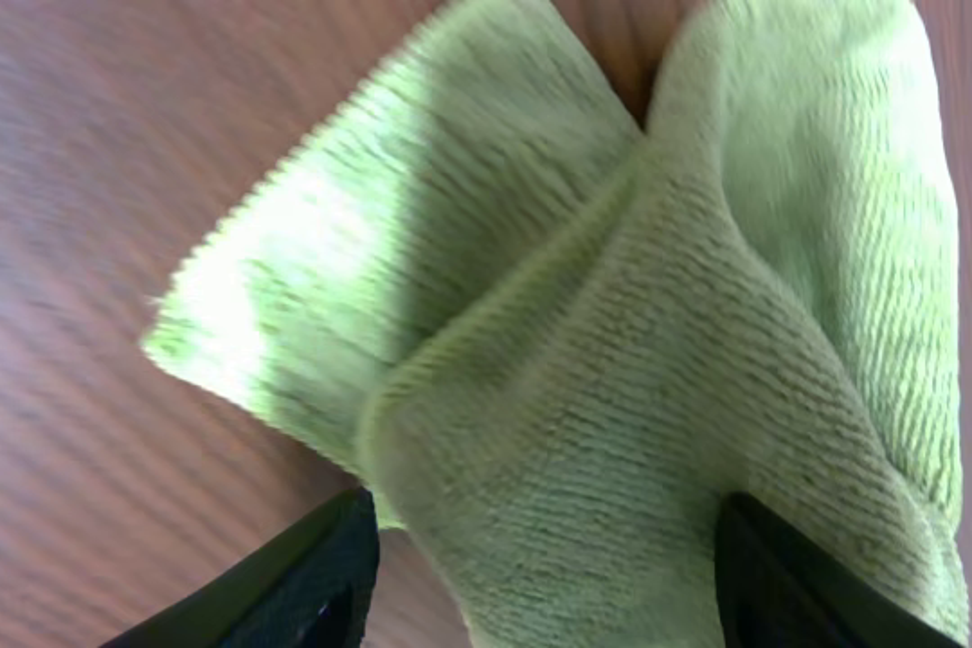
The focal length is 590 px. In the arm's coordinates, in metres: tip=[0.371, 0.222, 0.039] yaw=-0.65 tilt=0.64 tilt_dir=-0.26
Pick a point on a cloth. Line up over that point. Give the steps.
Cloth: at (589, 321)
Where the gripper would land: (517, 516)
Gap right in the picture ≈ 0.016 m
Gap up in the picture ≈ 0.032 m
Picture right, in the arm's axes = (cos(yaw), sin(yaw)) = (cos(-0.65), sin(-0.65)) = (0.796, -0.605)
Picture up, in the arm's axes = (-sin(yaw), cos(yaw)) = (0.605, 0.796)
Move = gap right × picture right + gap up × picture up = 0.016 × (0.796, -0.605) + 0.032 × (0.605, 0.796) = (0.032, 0.016) m
Target = tip + move = (0.371, 0.222) + (0.032, 0.016) = (0.403, 0.238) m
Length of the move = √(0.032² + 0.016²) = 0.036 m
Lined up already (within 0.02 m)? 0.036 ≥ 0.02, so no
